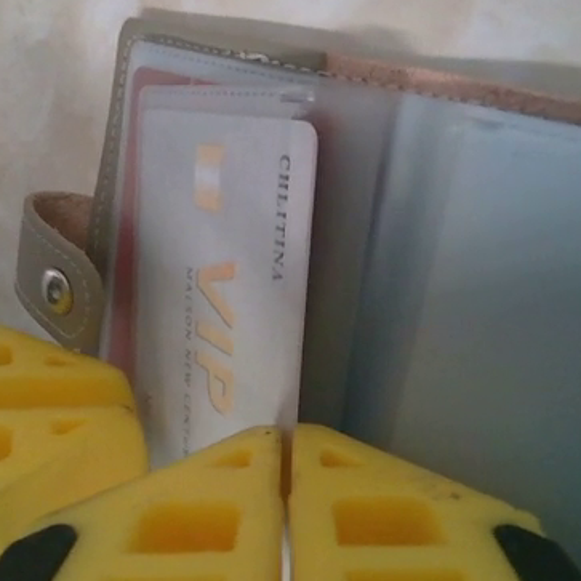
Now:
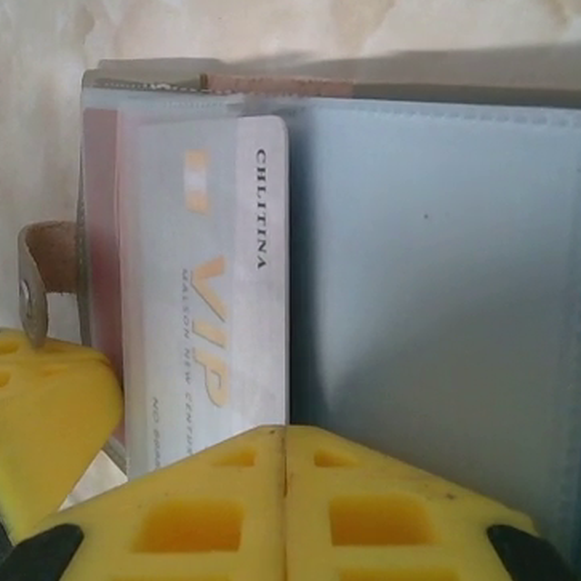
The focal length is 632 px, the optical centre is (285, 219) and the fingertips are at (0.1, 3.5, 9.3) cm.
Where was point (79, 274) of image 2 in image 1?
[93, 257]
